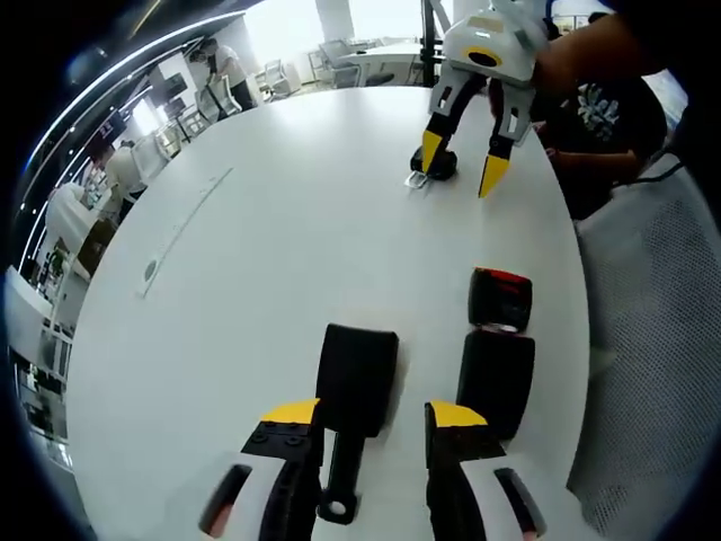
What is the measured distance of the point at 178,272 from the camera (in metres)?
0.26

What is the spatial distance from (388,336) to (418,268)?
8.0cm

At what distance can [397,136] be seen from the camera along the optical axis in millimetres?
323

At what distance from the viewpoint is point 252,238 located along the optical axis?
0.848 feet

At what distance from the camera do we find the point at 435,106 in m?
0.18

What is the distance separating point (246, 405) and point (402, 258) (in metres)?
0.20

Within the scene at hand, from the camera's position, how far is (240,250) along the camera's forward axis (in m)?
0.25

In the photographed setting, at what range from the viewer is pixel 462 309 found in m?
0.19

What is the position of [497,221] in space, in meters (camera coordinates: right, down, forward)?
(0.136, -0.069, 0.225)

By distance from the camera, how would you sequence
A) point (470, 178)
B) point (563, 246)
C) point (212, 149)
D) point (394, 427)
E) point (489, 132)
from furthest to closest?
point (212, 149) > point (489, 132) > point (470, 178) > point (563, 246) > point (394, 427)

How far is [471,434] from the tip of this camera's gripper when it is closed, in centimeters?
5.7

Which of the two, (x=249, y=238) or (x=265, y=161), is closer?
(x=249, y=238)

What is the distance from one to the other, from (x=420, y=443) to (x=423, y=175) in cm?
28.1

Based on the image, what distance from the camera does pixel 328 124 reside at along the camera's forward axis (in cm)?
38.2

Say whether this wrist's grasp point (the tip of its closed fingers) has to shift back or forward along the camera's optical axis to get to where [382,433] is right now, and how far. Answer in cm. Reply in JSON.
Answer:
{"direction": "forward", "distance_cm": 3.7}

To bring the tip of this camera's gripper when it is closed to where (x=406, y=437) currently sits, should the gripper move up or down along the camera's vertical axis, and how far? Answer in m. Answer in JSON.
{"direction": "down", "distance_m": 0.053}

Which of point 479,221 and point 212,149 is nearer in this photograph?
point 479,221

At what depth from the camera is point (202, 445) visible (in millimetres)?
152

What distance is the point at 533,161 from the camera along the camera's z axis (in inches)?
10.68

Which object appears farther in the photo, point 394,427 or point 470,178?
point 470,178

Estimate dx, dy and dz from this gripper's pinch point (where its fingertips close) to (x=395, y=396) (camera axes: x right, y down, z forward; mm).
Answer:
(15, 24, 49)

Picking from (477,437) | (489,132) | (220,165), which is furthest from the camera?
(220,165)

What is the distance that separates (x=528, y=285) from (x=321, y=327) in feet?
0.57

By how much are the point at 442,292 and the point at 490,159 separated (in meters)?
0.14

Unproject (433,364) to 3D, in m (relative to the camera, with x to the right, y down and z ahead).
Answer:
(0.047, 0.060, 0.171)

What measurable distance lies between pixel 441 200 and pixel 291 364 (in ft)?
0.74

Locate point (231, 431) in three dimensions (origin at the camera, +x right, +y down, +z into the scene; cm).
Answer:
(-12.7, 13.2, 16.0)
